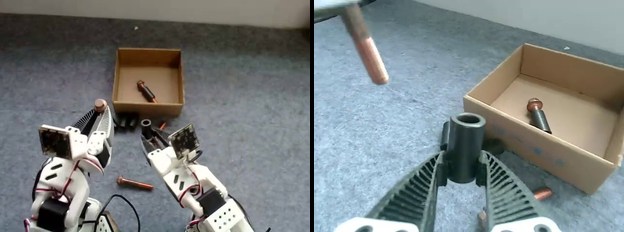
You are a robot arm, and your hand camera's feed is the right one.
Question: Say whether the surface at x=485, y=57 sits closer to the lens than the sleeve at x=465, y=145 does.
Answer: No.

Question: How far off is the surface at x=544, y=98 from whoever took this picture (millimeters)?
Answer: Approximately 308mm.

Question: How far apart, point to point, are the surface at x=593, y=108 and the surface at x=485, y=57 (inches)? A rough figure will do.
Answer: Roughly 8in in a straight line.

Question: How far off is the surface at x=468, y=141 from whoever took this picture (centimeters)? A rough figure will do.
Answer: Close to 10cm.

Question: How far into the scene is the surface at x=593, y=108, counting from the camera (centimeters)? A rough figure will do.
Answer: It's about 29cm away.

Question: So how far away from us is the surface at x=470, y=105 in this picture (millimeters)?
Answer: Around 238mm.

